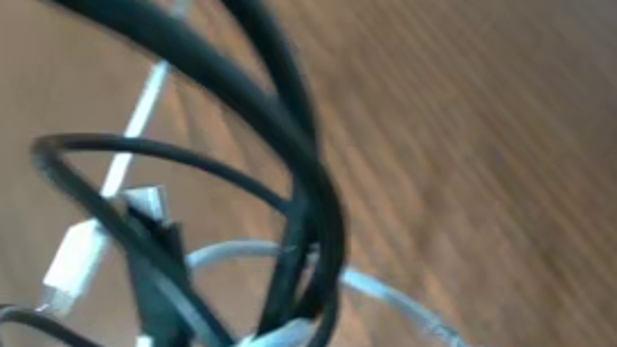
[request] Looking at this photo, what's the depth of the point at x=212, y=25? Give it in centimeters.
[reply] 37.8 centimeters
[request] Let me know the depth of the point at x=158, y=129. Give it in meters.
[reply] 0.359 meters
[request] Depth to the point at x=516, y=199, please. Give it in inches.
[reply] 12.4 inches
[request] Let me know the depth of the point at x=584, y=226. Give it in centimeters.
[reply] 30.5 centimeters
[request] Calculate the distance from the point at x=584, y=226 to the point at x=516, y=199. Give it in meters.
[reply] 0.027 meters
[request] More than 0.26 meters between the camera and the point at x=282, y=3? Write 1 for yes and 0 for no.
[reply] 1
